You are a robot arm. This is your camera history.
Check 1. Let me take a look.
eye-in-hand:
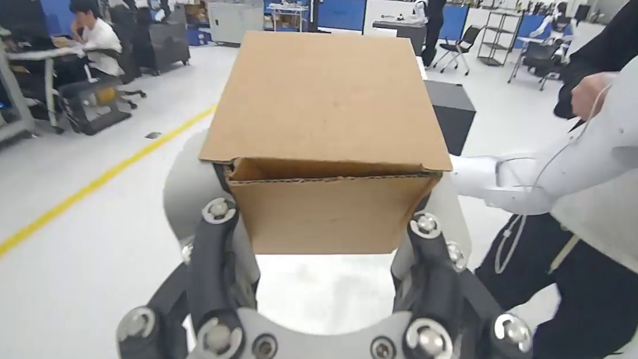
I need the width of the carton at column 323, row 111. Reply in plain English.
Looks like 8.5cm.
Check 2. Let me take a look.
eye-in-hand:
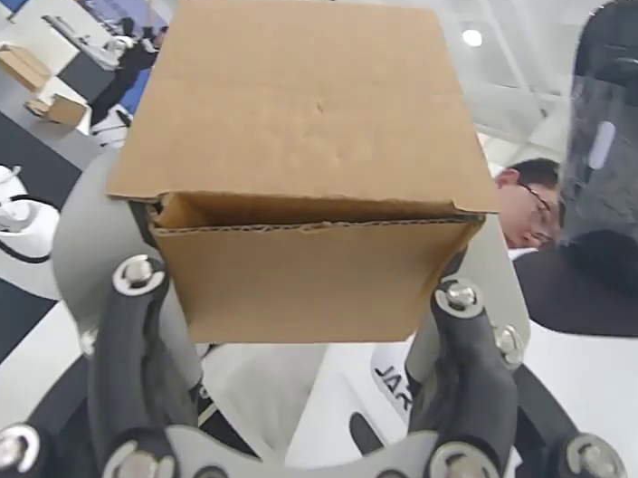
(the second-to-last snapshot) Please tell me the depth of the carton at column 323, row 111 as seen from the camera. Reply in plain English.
About 10.7cm.
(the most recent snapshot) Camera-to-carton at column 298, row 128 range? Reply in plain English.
Depth: 10.2cm.
